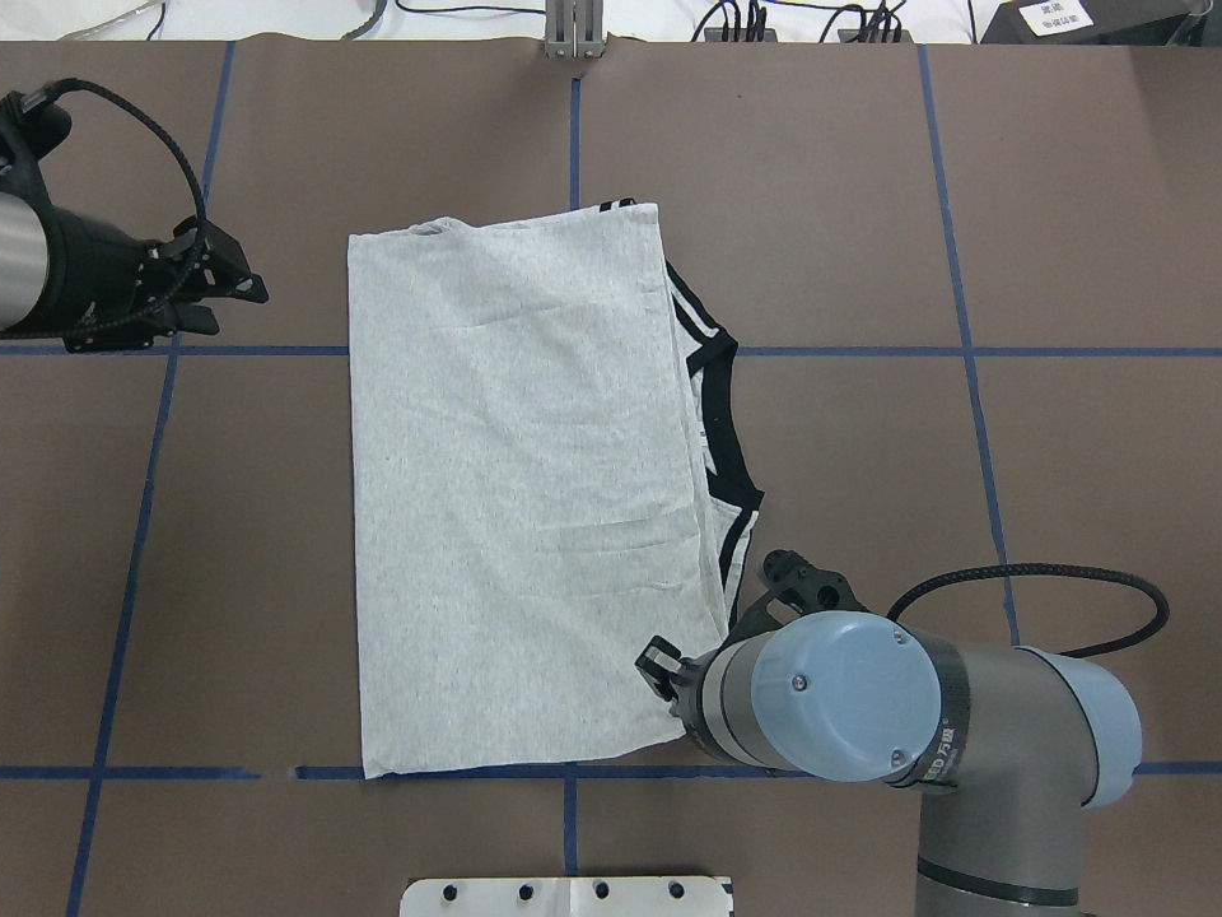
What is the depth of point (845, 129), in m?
1.00
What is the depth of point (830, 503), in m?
0.85
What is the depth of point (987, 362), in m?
0.90
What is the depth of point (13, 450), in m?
0.85
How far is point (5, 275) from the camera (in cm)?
46.9
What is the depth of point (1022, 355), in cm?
90.1
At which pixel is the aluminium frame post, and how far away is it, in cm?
(572, 28), 99.3 cm
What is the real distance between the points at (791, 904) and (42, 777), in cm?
63.3
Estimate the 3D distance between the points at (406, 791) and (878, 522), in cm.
48.9
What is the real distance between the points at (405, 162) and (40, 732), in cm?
65.6
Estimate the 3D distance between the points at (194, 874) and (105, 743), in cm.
13.8
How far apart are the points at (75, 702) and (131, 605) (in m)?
0.09
